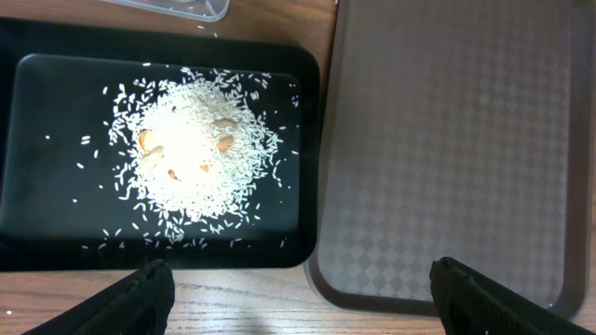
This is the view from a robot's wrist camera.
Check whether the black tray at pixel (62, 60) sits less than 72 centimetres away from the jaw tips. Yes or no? Yes.
